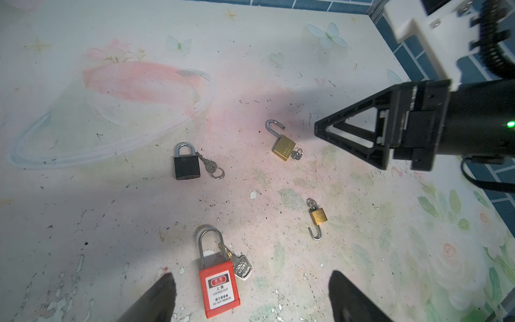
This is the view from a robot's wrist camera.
Question: Starting at the black padlock seen at (186, 162) in the picture, which horizontal direction leads toward the brass padlock seen at (283, 149), left or right?
Answer: right

Question: Sweeping your gaze from the left side of the picture, which of the black padlock seen at (186, 162) or the brass padlock seen at (283, 149) would you notice earlier?
Answer: the black padlock

